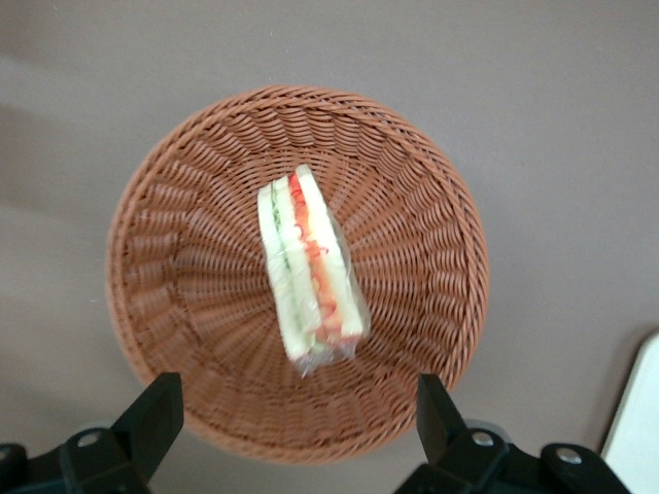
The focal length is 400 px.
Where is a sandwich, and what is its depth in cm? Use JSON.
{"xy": [307, 268], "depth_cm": 25.4}
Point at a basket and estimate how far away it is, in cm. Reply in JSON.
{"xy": [197, 216], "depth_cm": 34.2}
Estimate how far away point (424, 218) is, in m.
0.33
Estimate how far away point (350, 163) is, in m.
0.34
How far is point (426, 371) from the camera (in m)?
0.32
